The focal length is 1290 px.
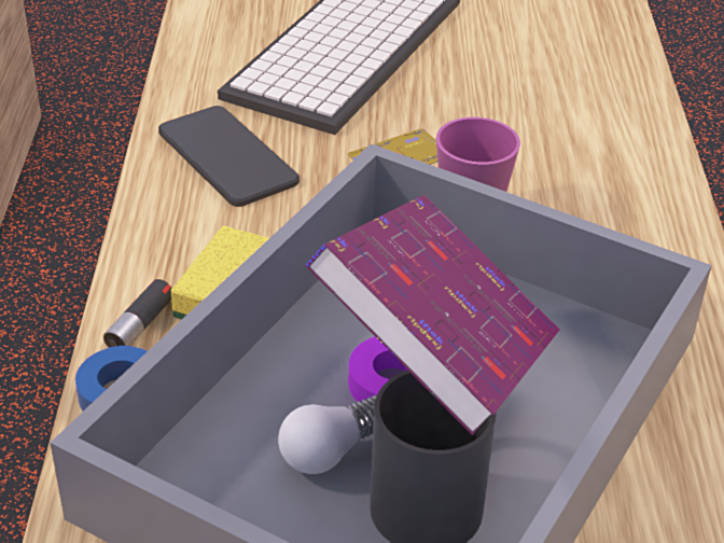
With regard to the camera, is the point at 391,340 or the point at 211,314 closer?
the point at 391,340

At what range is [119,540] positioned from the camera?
2.770 ft

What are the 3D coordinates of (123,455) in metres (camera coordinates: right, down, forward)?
(-0.162, 0.125, 0.882)

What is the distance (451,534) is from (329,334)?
0.226 m

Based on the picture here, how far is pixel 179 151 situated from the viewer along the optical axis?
1.195 metres

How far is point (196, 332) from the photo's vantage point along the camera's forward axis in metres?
0.912

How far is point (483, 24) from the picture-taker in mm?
1408

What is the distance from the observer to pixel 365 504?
0.880m

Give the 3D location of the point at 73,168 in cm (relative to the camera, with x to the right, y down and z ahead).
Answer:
(-50.7, -18.1, 229.2)

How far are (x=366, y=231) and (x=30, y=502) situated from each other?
1.033m

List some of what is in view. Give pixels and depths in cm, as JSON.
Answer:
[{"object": "book", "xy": [437, 307], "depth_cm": 82.0}, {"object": "mug", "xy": [421, 477], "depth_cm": 80.3}, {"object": "phone", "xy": [228, 155], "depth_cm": 118.7}, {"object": "battery", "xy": [138, 315], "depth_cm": 99.8}]

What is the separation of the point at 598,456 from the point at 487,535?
3.72 inches

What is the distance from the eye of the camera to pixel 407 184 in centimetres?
107.6

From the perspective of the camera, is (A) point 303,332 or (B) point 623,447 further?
(A) point 303,332

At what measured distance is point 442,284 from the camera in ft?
2.802

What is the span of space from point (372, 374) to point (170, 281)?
20.8 cm

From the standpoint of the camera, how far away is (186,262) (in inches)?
42.50

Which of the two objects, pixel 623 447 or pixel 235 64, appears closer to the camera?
pixel 623 447
